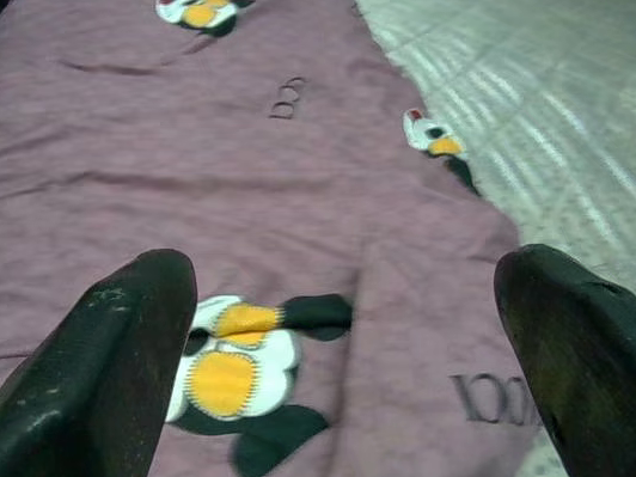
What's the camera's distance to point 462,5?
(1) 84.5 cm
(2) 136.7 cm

1

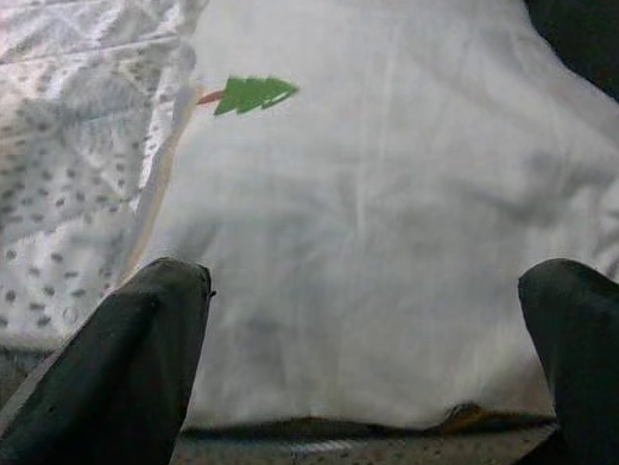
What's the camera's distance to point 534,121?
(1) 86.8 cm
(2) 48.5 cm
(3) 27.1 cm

3

